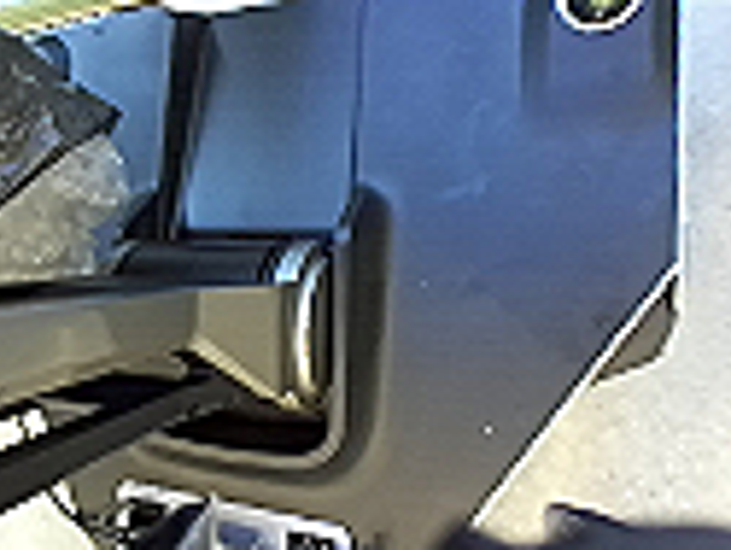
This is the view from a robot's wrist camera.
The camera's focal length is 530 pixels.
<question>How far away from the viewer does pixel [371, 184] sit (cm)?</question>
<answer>about 41.3 cm</answer>
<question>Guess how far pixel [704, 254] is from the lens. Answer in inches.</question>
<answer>about 24.4 in</answer>
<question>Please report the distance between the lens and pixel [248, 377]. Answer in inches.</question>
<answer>about 12.1 in</answer>
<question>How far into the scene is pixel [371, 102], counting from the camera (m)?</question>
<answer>about 0.422 m</answer>
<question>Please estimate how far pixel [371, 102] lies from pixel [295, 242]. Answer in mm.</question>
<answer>about 133 mm</answer>
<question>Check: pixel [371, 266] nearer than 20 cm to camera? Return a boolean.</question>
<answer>false</answer>
